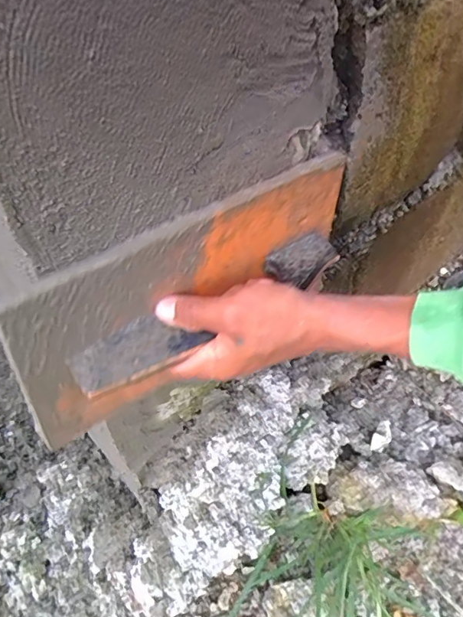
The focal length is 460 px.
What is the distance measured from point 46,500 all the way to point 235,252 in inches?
20.61

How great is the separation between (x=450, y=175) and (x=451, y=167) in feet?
0.042

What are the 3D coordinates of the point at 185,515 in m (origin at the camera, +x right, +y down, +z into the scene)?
(-0.047, 0.210, 0.460)

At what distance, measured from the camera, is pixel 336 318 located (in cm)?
30.2

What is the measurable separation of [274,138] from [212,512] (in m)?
0.360

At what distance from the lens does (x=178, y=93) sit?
0.270 meters

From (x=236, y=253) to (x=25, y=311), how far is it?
170 millimetres

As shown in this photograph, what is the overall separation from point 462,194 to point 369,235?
21.3 cm

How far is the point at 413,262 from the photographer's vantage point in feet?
2.232

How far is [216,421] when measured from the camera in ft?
1.571

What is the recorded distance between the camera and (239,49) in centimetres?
28.6

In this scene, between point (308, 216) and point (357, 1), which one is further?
point (308, 216)

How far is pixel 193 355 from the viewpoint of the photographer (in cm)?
33.0

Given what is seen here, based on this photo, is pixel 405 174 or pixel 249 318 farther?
pixel 405 174

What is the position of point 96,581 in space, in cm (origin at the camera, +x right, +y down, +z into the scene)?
(-16.2, 32.7, 53.9)

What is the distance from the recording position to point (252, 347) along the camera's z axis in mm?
311

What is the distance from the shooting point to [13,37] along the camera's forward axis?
19.8cm

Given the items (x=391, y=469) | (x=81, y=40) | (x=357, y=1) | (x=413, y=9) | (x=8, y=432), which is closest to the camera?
(x=81, y=40)

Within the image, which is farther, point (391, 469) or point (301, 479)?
point (391, 469)

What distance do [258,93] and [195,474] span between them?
358 mm

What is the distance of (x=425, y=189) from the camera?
57.3 cm

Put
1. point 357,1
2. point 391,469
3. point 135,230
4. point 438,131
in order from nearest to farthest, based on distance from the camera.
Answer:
point 135,230 → point 357,1 → point 438,131 → point 391,469

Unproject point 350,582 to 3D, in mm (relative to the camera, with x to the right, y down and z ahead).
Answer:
(126, 291, 486)
